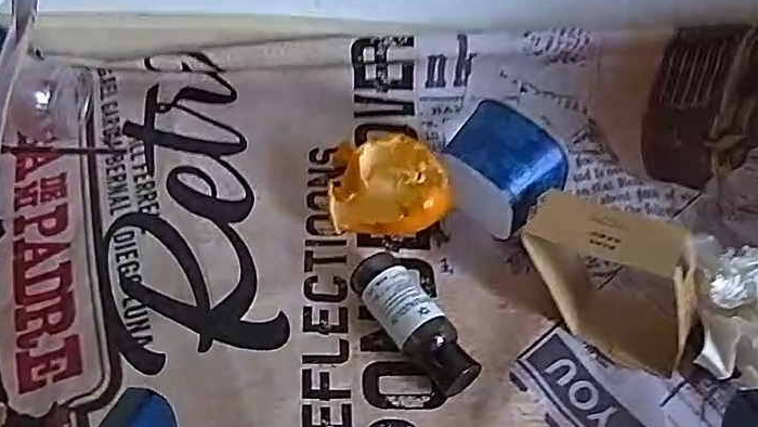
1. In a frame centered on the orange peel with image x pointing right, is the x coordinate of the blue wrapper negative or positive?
positive
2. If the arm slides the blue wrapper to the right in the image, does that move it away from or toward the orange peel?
away from
